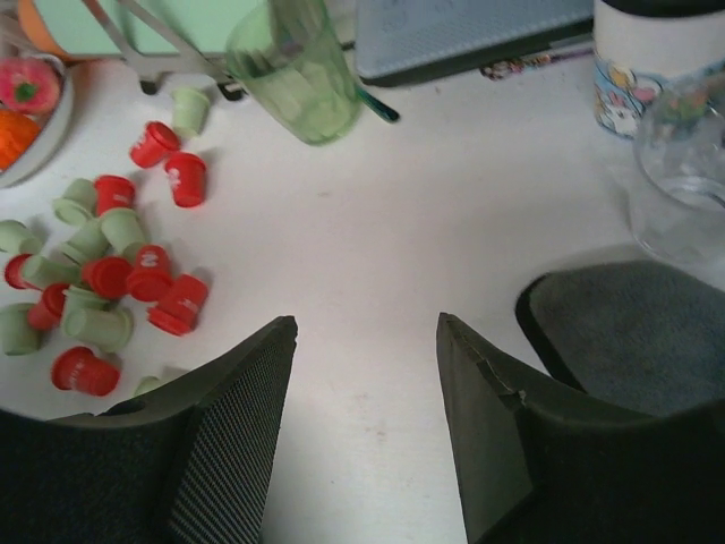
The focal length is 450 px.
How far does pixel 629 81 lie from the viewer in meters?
0.243

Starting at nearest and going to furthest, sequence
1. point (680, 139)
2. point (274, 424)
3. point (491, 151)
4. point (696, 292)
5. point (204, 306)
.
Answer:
point (274, 424) → point (696, 292) → point (680, 139) → point (491, 151) → point (204, 306)

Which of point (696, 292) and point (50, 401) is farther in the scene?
point (50, 401)

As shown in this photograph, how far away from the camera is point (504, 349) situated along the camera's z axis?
0.265 metres

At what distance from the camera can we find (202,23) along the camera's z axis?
1.292 feet

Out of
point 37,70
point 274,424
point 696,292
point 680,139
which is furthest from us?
point 37,70

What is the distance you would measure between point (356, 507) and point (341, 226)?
19.3 cm

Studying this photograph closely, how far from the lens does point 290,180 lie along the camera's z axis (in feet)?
1.247

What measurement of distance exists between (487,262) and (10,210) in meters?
0.561

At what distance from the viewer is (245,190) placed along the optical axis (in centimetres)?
39.5

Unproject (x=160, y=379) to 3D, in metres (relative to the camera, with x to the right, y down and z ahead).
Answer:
(-0.162, 0.082, 0.349)

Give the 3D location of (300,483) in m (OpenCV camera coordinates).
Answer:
(-0.041, 0.131, 0.278)

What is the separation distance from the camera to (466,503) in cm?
10.7

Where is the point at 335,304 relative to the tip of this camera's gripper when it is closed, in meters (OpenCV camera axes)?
(-0.016, 0.003, 0.168)

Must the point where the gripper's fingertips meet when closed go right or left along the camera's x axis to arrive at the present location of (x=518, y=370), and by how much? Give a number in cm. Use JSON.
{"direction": "right", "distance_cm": 3.8}

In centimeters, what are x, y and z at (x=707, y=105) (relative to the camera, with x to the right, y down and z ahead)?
(16.7, -8.3, 21.6)

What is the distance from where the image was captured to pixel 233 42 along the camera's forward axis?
33.4 centimetres

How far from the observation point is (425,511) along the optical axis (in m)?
0.246

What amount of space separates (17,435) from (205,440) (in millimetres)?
37

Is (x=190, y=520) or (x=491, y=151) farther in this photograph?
(x=491, y=151)

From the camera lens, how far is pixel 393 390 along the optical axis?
27.9 centimetres

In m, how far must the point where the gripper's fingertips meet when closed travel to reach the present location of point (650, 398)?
0.130

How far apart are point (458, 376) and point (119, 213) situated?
39.2 centimetres

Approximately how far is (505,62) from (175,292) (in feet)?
1.027

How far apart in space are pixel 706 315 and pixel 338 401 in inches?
7.98

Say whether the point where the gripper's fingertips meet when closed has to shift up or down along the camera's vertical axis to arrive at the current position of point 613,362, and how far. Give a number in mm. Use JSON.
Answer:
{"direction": "down", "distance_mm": 21}

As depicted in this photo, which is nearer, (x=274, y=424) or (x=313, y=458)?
(x=274, y=424)
